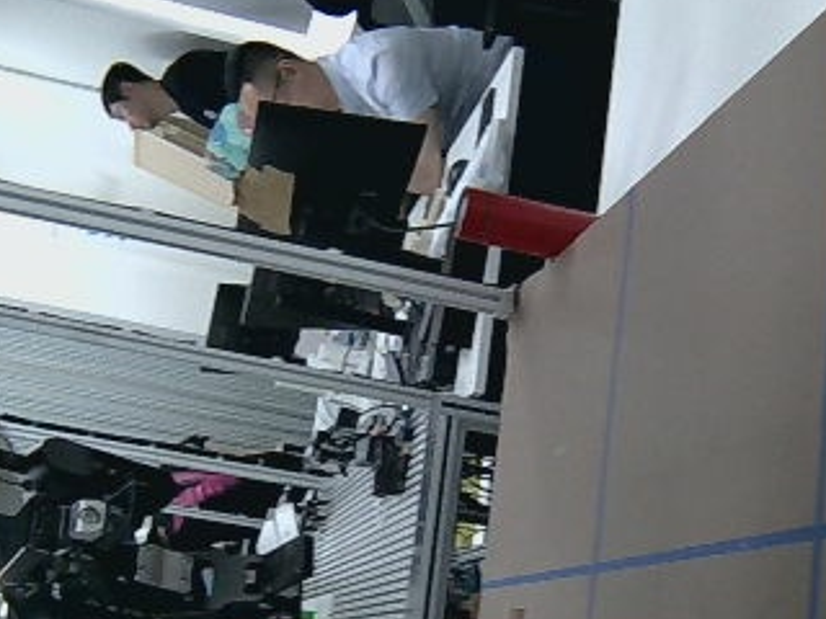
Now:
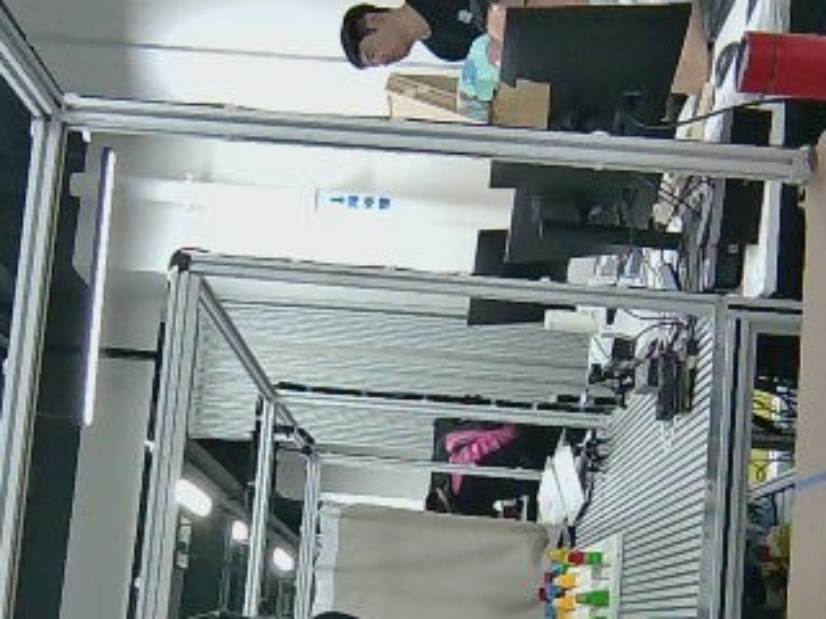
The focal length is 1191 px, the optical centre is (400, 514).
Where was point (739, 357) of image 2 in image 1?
[449, 449]
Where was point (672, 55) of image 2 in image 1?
[407, 165]
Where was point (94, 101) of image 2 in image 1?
out of view
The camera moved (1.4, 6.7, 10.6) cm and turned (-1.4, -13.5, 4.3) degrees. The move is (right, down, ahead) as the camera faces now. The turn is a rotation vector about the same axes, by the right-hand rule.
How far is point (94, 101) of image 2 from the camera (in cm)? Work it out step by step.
Match in image 1: out of view, so can't triangulate
Depth by eye ≈ 144.3 cm
